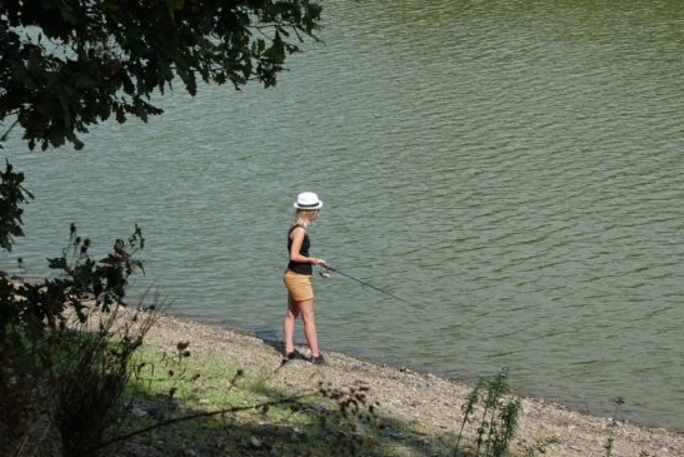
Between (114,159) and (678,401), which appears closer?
(678,401)

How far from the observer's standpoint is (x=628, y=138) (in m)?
49.4

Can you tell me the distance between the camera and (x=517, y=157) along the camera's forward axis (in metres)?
47.2

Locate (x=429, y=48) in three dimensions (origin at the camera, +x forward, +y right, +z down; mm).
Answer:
(63222, 2085, -4289)

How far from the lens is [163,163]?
4581cm

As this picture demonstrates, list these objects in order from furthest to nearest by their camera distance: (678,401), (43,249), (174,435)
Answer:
(43,249) > (678,401) > (174,435)

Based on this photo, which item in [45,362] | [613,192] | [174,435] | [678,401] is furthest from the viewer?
[613,192]

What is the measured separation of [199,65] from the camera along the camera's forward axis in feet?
49.0

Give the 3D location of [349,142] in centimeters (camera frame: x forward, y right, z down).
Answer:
(4890, 14, -159)

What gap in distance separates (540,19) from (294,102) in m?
16.2

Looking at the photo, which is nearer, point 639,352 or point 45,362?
point 45,362

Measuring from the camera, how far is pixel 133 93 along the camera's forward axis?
14233mm

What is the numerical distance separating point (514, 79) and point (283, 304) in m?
24.8

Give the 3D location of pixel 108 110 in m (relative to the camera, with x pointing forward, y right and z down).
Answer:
(14.52, -1.28, -0.64)

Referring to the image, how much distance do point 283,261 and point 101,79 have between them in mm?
22910

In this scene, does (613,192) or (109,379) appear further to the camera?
(613,192)

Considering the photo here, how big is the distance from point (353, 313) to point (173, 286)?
2745mm

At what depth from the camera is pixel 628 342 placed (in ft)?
104

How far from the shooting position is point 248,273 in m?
35.7

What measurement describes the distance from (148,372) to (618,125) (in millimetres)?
31179

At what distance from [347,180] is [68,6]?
104 feet

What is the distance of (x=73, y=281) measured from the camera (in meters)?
13.9

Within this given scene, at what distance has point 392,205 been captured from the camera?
136ft
